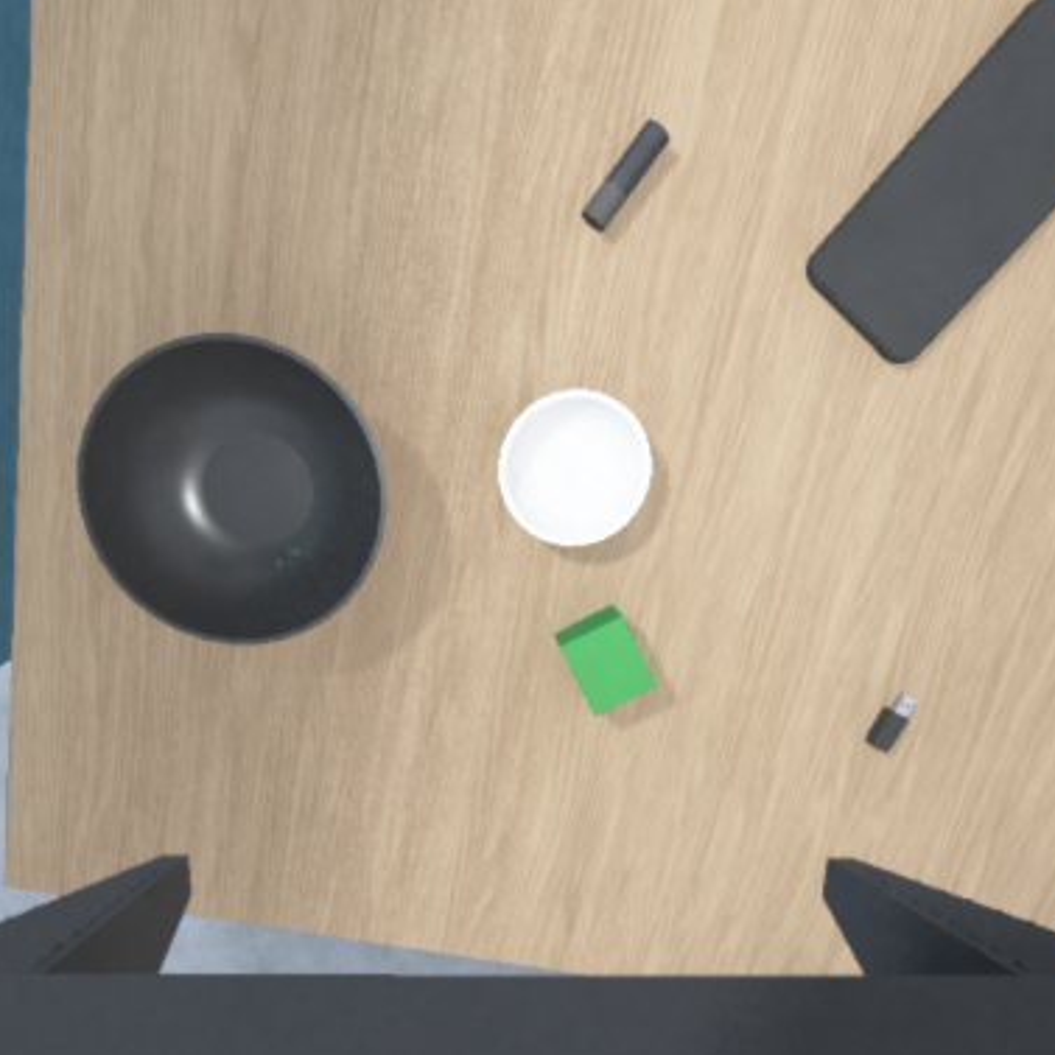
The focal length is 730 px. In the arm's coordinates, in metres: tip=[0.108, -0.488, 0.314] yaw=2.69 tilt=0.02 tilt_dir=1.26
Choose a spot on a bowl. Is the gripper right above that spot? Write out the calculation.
Bowl: at (575, 468)
Spot straight below the gripper: (475, 561)
Gap right in the picture ≈ 0.053 m
Gap up in the picture ≈ 0.051 m
Picture right, in the arm's axes = (cos(yaw), sin(yaw)) = (cos(2.69), sin(2.69)) = (-0.900, 0.436)
Picture up, in the arm's axes = (-sin(yaw), cos(yaw)) = (-0.436, -0.900)
Move = gap right * picture right + gap up * picture up = 0.053 * (-0.900, 0.436) + 0.051 * (-0.436, -0.900) = (-0.070, -0.023) m
Target = tip + move = (0.108, -0.488) + (-0.070, -0.023) = (0.038, -0.511) m
Length of the move = sqrt((-0.070)^2 + (-0.023)^2) = 0.074 m
Lined up (within 0.02 m)? 0.074 >= 0.02, so no
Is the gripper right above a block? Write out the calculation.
Block: at (605, 659)
Spot straight below the gripper: (475, 561)
Gap right in the picture ≈ 0.071 m
Gap up in the picture ≈ -0.048 m
Picture right, in the arm's axes = (cos(yaw), sin(yaw)) = (cos(2.69), sin(2.69)) = (-0.900, 0.436)
Picture up, in the arm's axes = (-sin(yaw), cos(yaw)) = (-0.436, -0.900)
Move = gap right * picture right + gap up * picture up = 0.071 * (-0.900, 0.436) + (-0.048) * (-0.436, -0.900) = (-0.043, 0.074) m
Target = tip + move = (0.108, -0.488) + (-0.043, 0.074) = (0.065, -0.414) m
Length of the move = sqrt((-0.043)^2 + 0.074^2) = 0.086 m
Lined up (within 0.02 m)? 0.086 >= 0.02, so no
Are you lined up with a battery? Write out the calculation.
Battery: at (625, 174)
Spot straight below the gripper: (475, 561)
Gap right in the picture ≈ 0.068 m
Gap up in the picture ≈ 0.190 m
Picture right, in the arm's axes = (cos(yaw), sin(yaw)) = (cos(2.69), sin(2.69)) = (-0.900, 0.436)
Picture up, in the arm's axes = (-sin(yaw), cos(yaw)) = (-0.436, -0.900)
Move = gap right * picture right + gap up * picture up = 0.068 * (-0.900, 0.436) + 0.190 * (-0.436, -0.900) = (-0.144, -0.141) m
Target = tip + move = (0.108, -0.488) + (-0.144, -0.141) = (-0.036, -0.629) m
Length of the move = sqrt((-0.144)^2 + (-0.141)^2) = 0.202 m
Lined up (within 0.02 m)? 0.202 >= 0.02, so no
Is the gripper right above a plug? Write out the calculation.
Plug: at (891, 723)
Spot straight below the gripper: (475, 561)
Gap right in the picture ≈ 0.243 m
Gap up in the picture ≈ -0.091 m
Picture right, in the arm's axes = (cos(yaw), sin(yaw)) = (cos(2.69), sin(2.69)) = (-0.900, 0.436)
Picture up, in the arm's axes = (-sin(yaw), cos(yaw)) = (-0.436, -0.900)
Move = gap right * picture right + gap up * picture up = 0.243 * (-0.900, 0.436) + (-0.091) * (-0.436, -0.900) = (-0.179, 0.188) m
Target = tip + move = (0.108, -0.488) + (-0.179, 0.188) = (-0.071, -0.300) m
Length of the move = sqrt((-0.179)^2 + 0.188^2) = 0.260 m
Lined up (within 0.02 m)? 0.260 >= 0.02, so no
